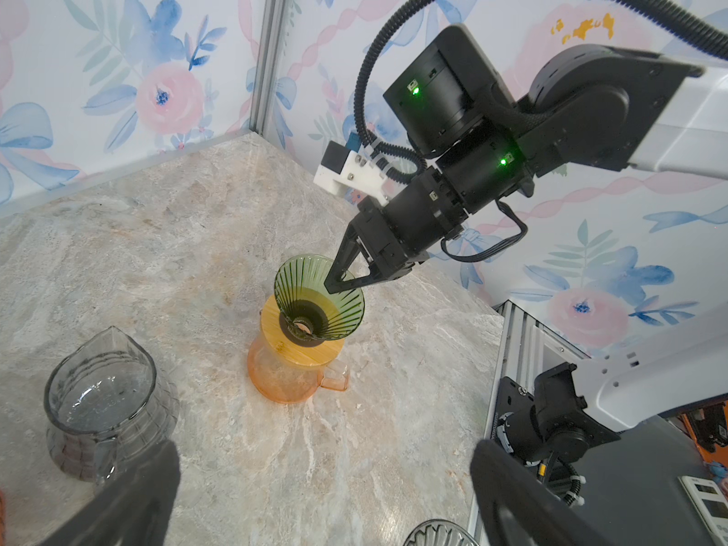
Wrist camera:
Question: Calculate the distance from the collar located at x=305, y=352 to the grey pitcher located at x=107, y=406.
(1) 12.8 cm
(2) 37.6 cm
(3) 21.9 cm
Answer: 3

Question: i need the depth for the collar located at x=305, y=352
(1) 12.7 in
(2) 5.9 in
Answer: 1

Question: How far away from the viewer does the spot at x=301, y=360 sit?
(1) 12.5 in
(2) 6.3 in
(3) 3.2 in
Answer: 1

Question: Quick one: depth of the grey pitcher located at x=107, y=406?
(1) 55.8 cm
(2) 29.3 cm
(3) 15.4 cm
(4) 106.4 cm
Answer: 2

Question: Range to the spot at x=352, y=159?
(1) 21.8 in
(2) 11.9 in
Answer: 2

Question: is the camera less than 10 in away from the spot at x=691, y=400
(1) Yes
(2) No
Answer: 2

